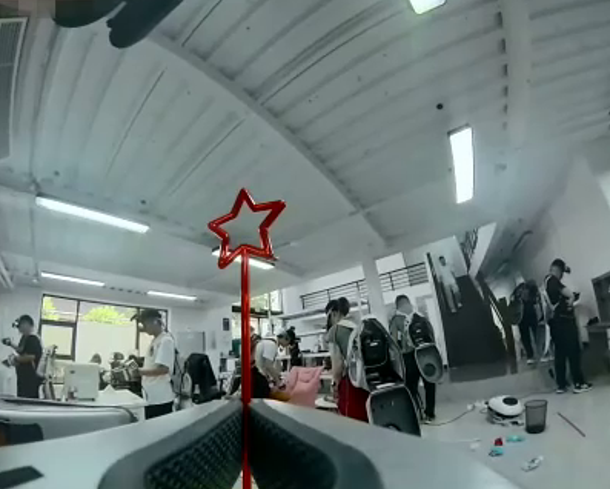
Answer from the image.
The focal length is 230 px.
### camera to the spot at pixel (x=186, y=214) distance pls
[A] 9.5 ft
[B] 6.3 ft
[A]

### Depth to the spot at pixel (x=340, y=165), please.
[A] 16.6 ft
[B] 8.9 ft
[B]

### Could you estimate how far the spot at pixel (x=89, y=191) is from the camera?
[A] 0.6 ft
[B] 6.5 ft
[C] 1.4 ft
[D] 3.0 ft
[B]

